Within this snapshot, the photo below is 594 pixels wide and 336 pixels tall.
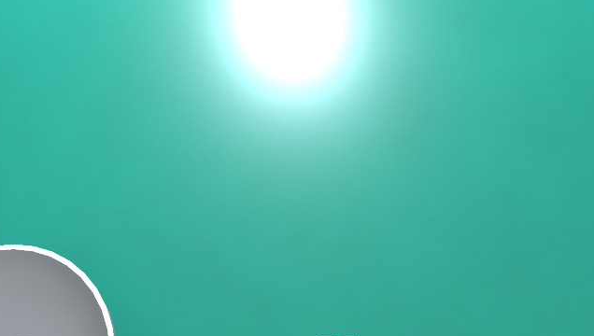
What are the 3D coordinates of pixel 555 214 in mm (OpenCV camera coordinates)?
(163, 29, 440)

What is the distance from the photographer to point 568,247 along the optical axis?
16.97 inches

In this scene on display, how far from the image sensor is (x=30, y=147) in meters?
0.493

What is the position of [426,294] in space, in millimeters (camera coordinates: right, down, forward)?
(79, 78, 427)

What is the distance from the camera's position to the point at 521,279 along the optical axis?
426mm

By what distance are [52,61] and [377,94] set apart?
24.9cm

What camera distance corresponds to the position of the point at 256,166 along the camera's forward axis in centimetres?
47.1

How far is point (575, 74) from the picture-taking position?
477 millimetres

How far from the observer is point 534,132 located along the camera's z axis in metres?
0.463

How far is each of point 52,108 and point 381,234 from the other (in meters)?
0.258

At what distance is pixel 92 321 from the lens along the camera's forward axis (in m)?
0.420

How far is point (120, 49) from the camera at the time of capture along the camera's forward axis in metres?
0.520

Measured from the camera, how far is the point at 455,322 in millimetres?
419

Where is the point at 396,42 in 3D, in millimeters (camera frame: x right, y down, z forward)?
(72, -92, 500)
